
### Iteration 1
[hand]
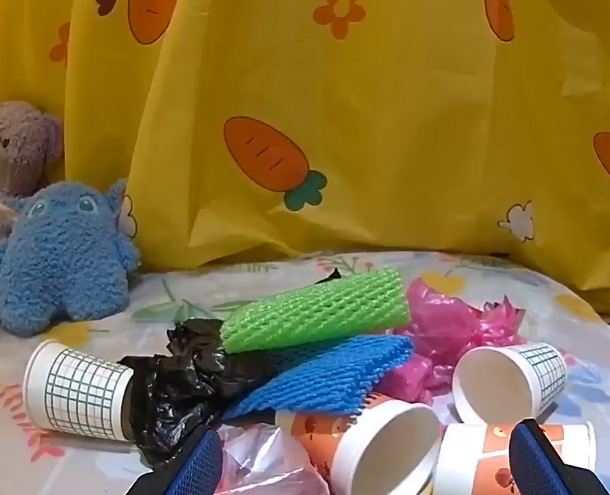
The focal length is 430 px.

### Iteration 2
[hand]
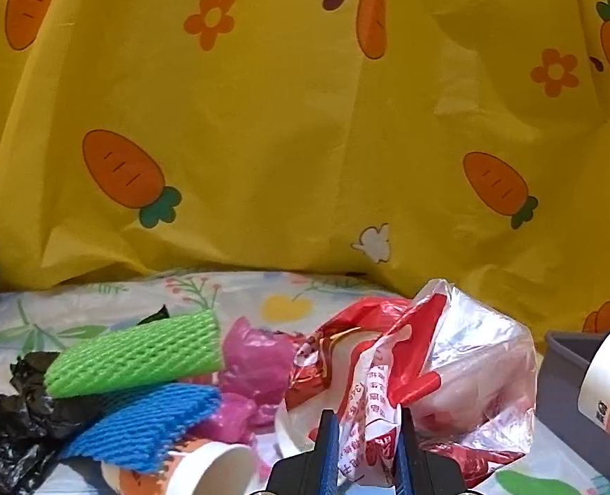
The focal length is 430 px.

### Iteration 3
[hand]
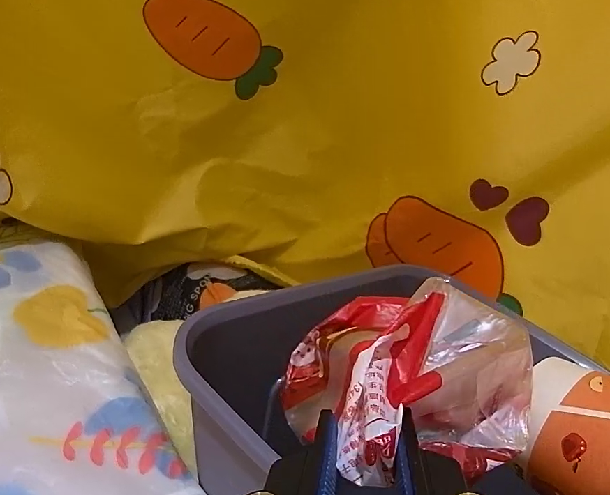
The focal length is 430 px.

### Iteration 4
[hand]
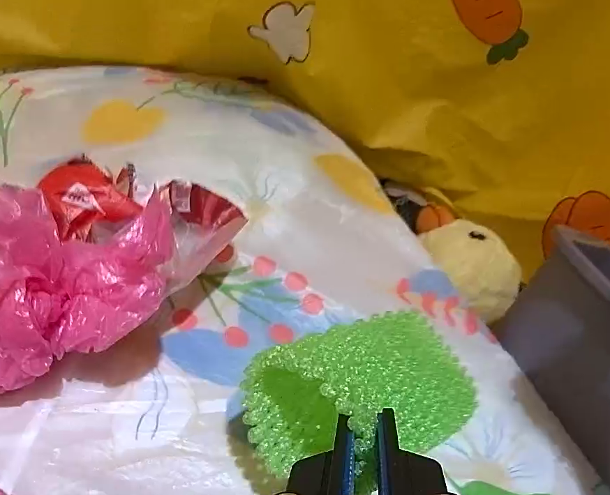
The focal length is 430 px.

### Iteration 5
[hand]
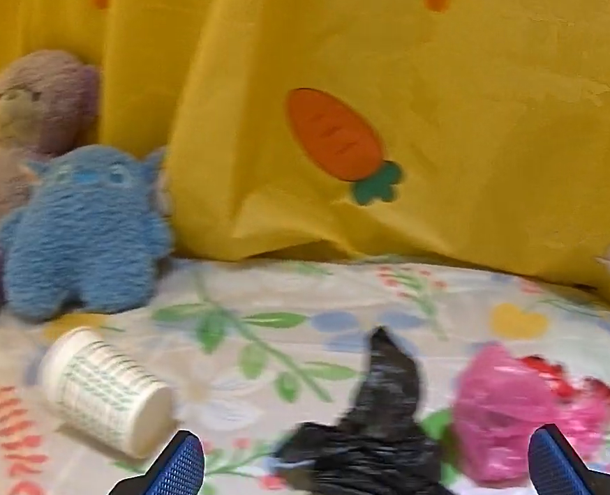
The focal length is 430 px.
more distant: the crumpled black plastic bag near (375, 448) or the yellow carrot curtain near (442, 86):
The yellow carrot curtain.
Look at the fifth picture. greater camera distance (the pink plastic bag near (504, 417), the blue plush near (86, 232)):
The blue plush.
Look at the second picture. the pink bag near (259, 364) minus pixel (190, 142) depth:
-237 mm.
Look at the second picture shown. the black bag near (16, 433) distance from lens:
229 mm.
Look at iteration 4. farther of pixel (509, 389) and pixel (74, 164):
Pixel (509, 389).
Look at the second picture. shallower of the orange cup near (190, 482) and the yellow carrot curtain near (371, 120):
The orange cup.
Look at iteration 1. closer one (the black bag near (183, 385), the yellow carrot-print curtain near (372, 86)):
The black bag.
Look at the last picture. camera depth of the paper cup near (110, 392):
221 mm.
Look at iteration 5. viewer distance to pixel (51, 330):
350 mm.
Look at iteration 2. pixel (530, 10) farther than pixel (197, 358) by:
252 mm.
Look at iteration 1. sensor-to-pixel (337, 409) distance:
194 mm.
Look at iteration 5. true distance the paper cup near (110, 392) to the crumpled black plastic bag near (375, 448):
156 mm.
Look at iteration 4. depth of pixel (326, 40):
352 mm.
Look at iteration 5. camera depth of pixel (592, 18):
286 mm.
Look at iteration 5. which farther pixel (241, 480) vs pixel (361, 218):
Pixel (361, 218).
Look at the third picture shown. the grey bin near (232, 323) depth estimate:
211 mm.
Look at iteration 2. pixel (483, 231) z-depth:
659 mm.
